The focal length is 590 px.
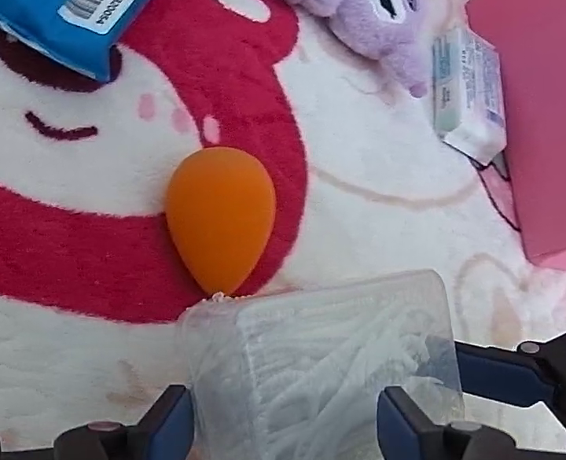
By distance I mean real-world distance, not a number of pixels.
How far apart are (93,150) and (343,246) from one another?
0.363 ft

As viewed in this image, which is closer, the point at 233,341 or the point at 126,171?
the point at 233,341

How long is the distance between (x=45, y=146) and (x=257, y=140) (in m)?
0.089

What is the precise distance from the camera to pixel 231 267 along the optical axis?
19.7 cm

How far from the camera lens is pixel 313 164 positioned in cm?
25.5

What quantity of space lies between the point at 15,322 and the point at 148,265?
0.050 meters

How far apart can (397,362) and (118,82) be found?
143 mm

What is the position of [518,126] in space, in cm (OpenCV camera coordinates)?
(14.3, -6.4, 33.6)

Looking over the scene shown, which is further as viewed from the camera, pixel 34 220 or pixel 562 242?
pixel 562 242

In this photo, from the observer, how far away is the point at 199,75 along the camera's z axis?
0.235 m

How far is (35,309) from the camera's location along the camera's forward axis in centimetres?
16.6

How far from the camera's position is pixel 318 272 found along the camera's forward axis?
0.774 feet

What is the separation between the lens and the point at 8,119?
0.182 m

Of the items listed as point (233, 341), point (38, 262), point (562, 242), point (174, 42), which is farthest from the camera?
point (562, 242)

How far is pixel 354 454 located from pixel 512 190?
24.7cm

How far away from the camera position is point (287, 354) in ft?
0.443

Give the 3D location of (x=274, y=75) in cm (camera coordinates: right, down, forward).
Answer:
(-0.4, -7.0, 26.1)

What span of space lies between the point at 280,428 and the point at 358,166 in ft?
0.538

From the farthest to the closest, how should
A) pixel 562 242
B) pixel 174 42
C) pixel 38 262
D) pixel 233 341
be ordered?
pixel 562 242 > pixel 174 42 > pixel 38 262 > pixel 233 341

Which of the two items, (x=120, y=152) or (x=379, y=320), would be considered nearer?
(x=379, y=320)

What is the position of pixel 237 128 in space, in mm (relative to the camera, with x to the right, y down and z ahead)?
(-18, -41, 237)

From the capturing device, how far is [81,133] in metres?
0.196

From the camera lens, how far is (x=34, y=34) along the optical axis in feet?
0.596
